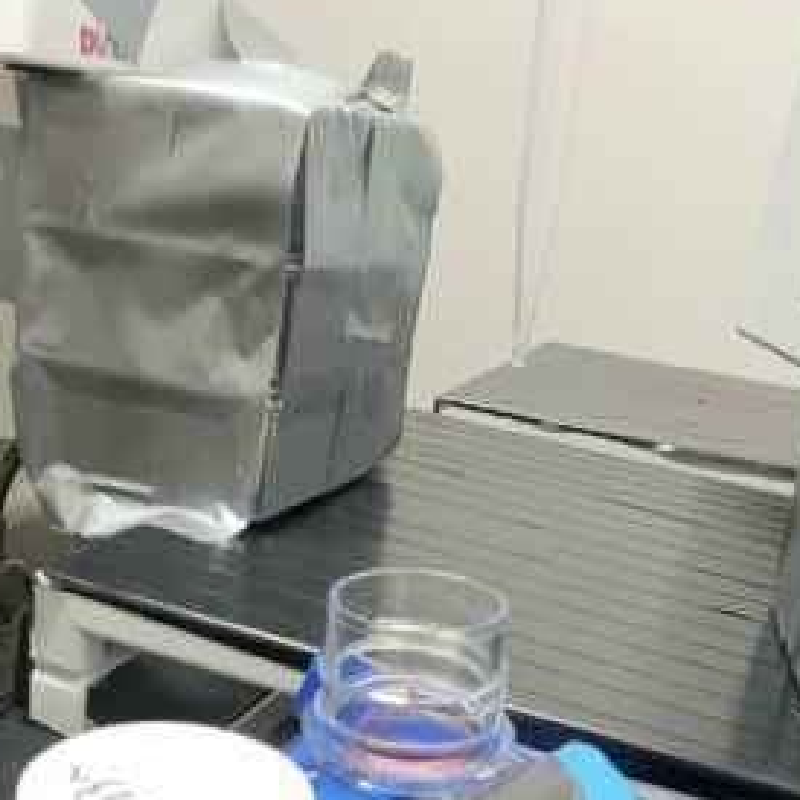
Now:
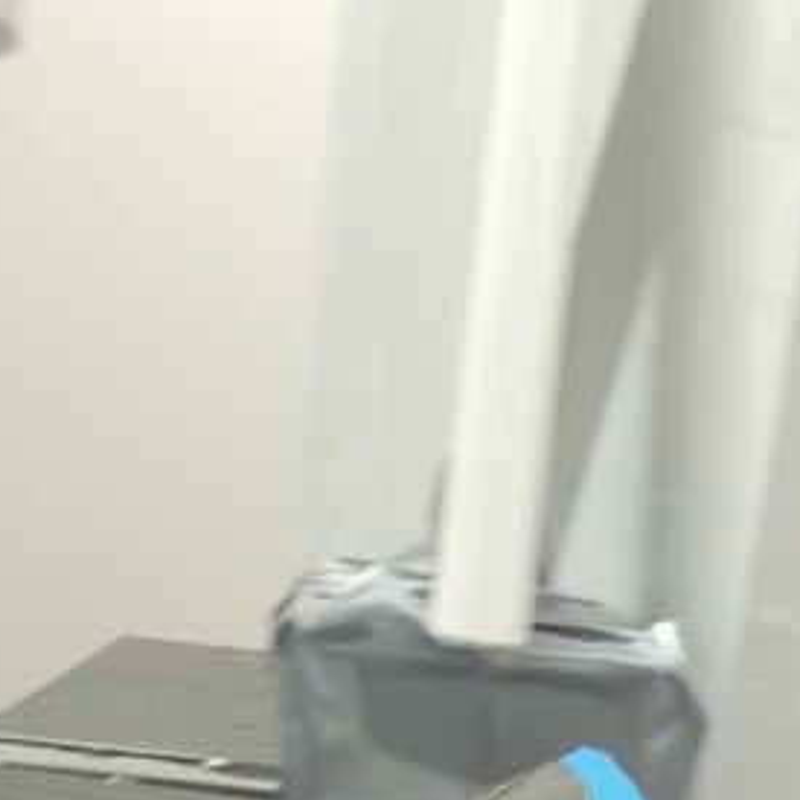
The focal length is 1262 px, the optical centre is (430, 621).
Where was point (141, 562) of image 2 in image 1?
[543, 287]
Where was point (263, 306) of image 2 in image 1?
[707, 8]
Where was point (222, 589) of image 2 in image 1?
[622, 319]
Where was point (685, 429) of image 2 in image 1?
out of view
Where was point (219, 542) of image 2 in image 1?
[625, 270]
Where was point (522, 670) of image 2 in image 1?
out of view
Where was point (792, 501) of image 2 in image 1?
out of view
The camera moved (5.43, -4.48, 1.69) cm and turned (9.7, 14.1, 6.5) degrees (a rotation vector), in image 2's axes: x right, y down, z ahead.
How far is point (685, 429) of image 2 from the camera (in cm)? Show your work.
Match in image 1: out of view, so can't triangulate
Depth by eye ~ 32.5 cm
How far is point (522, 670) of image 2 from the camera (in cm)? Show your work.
Match in image 1: out of view, so can't triangulate
Depth by eye ~ 27.0 cm
